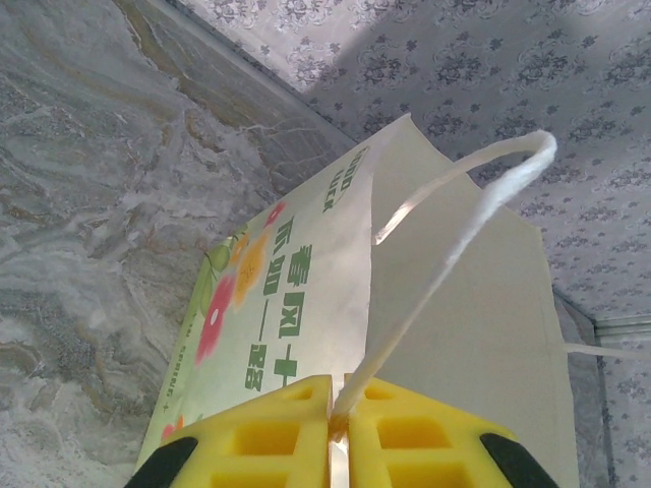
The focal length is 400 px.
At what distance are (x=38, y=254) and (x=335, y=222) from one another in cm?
25.9

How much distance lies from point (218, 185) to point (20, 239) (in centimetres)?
17.3

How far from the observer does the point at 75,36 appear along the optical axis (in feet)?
1.181

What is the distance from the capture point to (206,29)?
0.452 metres

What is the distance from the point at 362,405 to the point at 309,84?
0.498 m

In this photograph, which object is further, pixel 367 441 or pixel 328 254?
pixel 328 254

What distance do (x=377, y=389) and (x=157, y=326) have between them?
307mm

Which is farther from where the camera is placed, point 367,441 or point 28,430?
point 28,430

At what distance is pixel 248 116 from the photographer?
1.499 ft

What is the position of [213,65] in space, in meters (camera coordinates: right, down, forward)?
(-0.132, -0.201, 0.444)

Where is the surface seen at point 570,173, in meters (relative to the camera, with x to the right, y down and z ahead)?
(0.333, -0.099, 0.549)

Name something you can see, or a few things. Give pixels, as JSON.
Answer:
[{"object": "white cord handle", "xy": [477, 227]}]

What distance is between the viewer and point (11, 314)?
0.283 meters

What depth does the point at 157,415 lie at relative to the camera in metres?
0.308

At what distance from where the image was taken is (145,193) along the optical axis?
36.3 cm

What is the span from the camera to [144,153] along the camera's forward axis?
0.372 meters

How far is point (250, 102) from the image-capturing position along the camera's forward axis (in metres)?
0.463

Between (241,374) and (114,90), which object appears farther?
(114,90)
